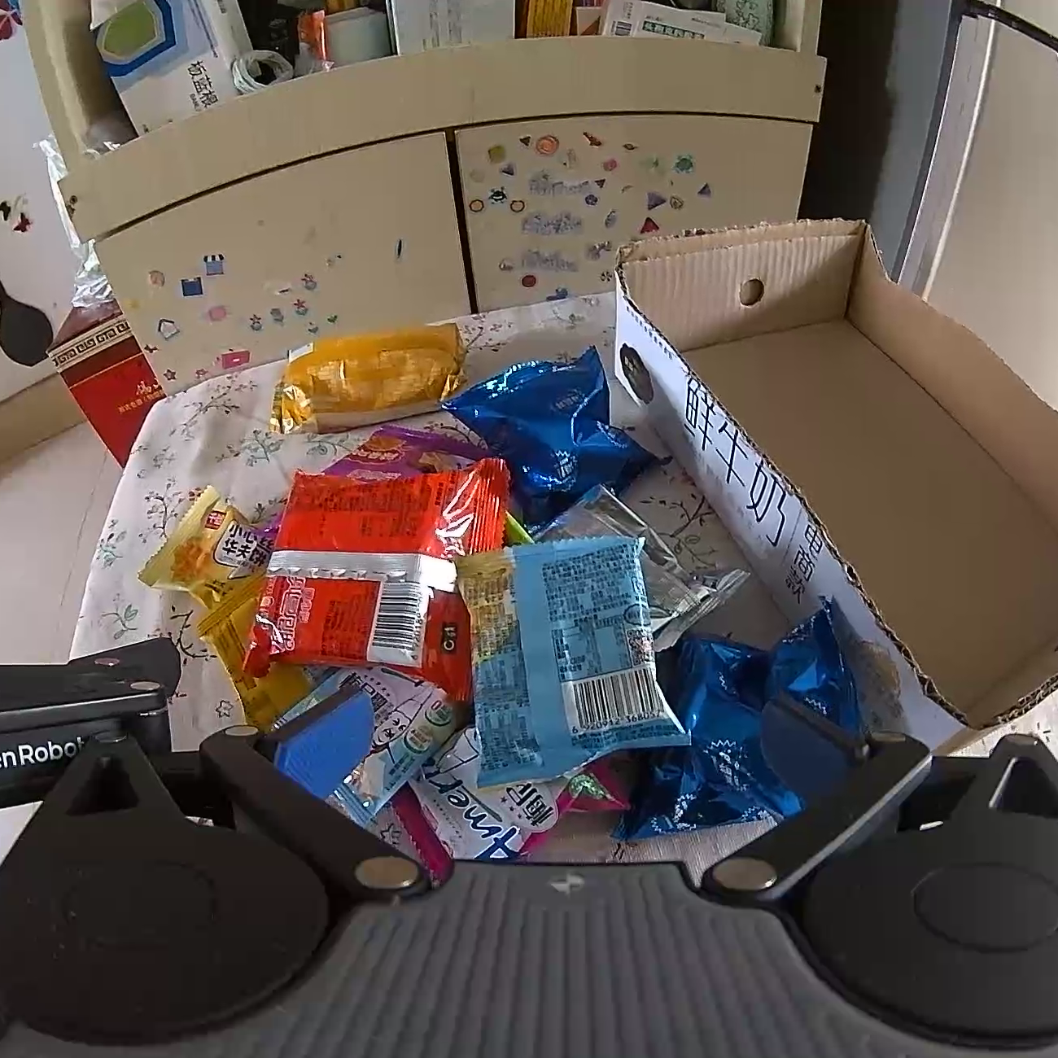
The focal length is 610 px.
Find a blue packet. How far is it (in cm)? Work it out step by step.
Pixel: (565, 677)
Edges: (473, 673), (652, 641)
Size in pixels = √((652 - 473)² + (673 - 641)²) = 182 px
Actual size ≈ 6.0 cm
Distance from the camera = focal length × actual size / size in pixels = 610 × 6.0 / 182 = 20.1 cm
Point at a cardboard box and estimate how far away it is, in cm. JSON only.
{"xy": [880, 468], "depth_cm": 30.9}
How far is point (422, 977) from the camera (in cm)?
4.2
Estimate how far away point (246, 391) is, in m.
0.402
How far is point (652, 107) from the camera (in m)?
0.327
